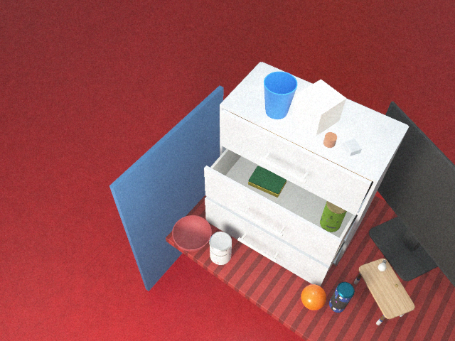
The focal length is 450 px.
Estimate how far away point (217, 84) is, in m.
3.27
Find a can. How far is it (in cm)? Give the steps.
Location: (332, 217)
Edges: (322, 213), (341, 222)
Size in the image = √((341 − 322)² + (222 − 213)²) = 21 px
True size ≈ 6.4 cm
Distance = focal length × true size ÷ size in the image = 450 × 6.4 ÷ 21 = 137.1 cm
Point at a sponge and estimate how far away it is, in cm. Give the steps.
Location: (266, 181)
Edges: (251, 174), (282, 188)
Size in the image = √((282 − 251)² + (188 − 174)²) = 34 px
True size ≈ 11.6 cm
Distance = focal length × true size ÷ size in the image = 450 × 11.6 ÷ 34 = 153.5 cm
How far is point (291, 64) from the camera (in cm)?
341.0
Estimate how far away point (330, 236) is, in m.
1.25
